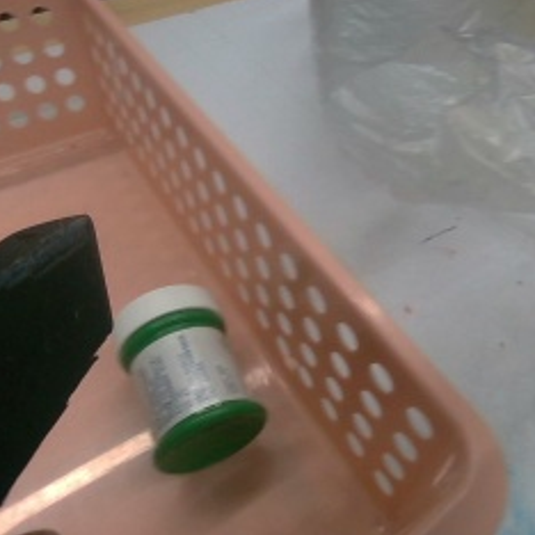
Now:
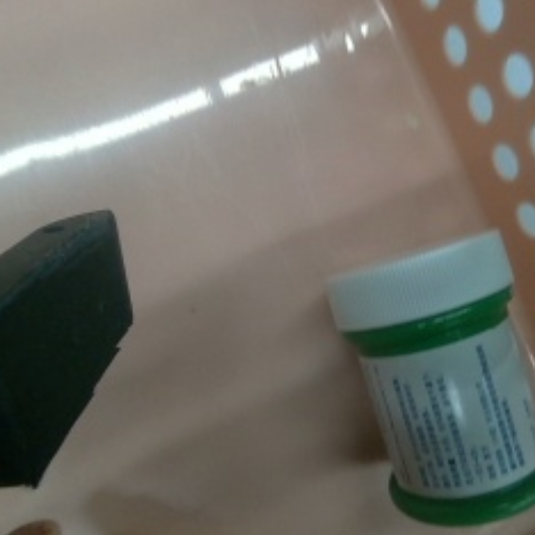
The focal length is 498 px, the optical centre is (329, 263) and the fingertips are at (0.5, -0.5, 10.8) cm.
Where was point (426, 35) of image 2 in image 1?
[165, 195]
